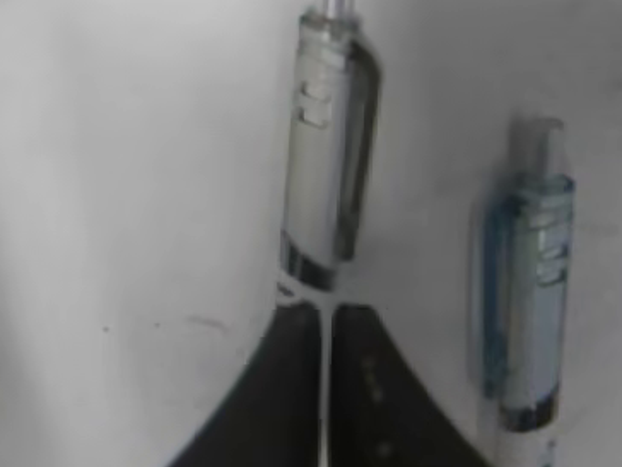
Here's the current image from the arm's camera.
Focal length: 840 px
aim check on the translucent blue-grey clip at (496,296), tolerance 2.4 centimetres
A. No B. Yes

A

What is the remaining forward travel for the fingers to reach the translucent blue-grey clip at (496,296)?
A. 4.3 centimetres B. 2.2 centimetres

A

